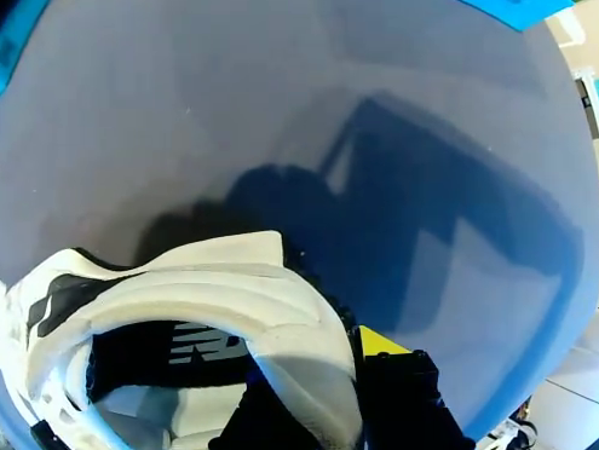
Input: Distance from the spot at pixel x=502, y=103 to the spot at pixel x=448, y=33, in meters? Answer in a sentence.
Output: Taking depth into account, the spot at pixel x=448, y=33 and the spot at pixel x=502, y=103 are 0.102m apart.
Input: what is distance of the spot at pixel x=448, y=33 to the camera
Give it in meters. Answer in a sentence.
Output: From the lens, the spot at pixel x=448, y=33 is about 0.182m away.
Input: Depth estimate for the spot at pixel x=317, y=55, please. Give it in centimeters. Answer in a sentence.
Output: The spot at pixel x=317, y=55 has a depth from the camera of 16.2cm.
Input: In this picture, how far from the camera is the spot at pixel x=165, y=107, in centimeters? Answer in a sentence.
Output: In this image, the depth of the spot at pixel x=165, y=107 is roughly 14.6cm.
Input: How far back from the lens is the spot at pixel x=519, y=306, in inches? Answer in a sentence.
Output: The distance from the camera to the spot at pixel x=519, y=306 is 8.0in.
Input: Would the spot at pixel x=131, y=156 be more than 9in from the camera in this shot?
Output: no
